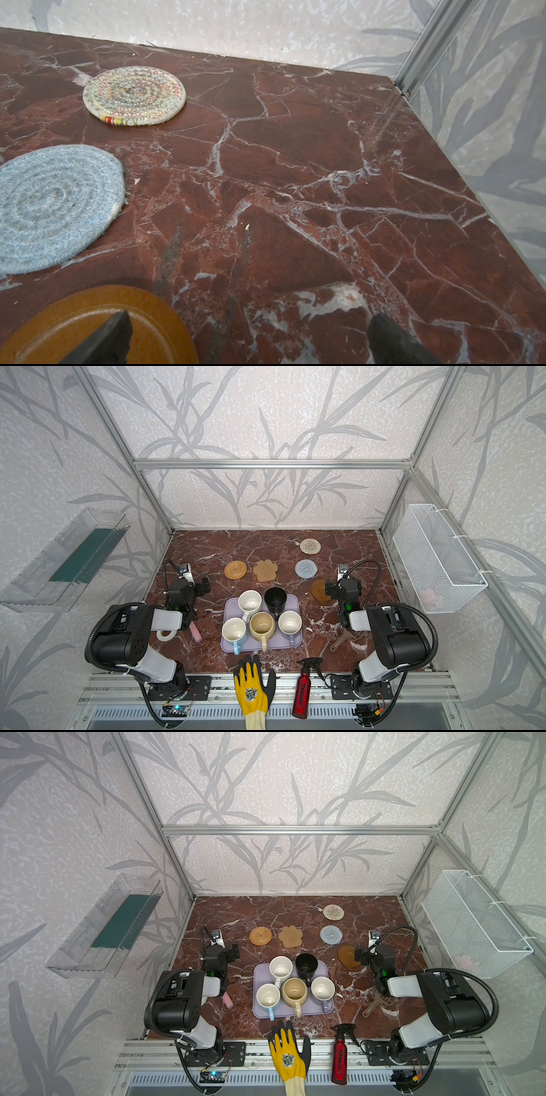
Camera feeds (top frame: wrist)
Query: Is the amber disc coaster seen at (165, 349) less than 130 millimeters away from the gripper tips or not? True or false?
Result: True
